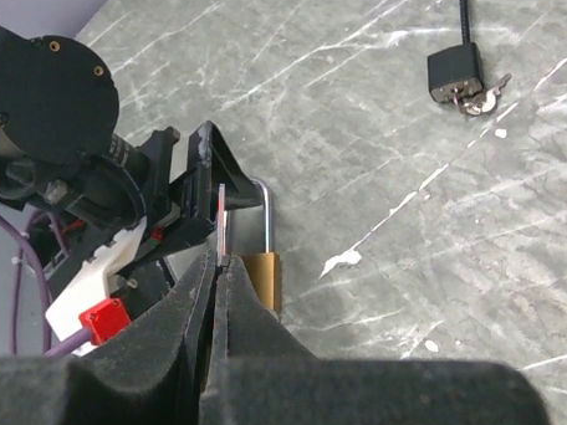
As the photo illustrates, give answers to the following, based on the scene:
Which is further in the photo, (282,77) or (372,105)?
(282,77)

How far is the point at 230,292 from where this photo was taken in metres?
0.109

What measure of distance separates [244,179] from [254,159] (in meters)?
0.057

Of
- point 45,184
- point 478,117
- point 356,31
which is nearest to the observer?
point 45,184

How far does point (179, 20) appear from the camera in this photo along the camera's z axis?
22.90 inches

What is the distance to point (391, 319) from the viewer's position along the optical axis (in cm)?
35.3

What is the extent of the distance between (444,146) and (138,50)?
0.385 m

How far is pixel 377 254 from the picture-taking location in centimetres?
37.2

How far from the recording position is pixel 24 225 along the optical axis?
596 millimetres

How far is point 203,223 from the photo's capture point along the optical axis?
0.999 feet

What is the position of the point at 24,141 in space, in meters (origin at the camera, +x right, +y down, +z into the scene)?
(-0.110, -0.030, 0.219)

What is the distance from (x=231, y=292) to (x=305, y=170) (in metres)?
0.323

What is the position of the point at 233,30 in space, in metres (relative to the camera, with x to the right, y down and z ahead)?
(-0.051, -0.181, 0.529)

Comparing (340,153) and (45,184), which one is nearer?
(45,184)

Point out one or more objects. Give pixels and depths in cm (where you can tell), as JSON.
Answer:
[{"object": "padlock", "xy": [265, 275], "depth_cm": 36.5}, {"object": "key", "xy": [220, 213]}]

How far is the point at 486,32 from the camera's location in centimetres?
38.7

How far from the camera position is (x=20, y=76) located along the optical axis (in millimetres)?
215

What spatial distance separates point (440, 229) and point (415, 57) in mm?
137
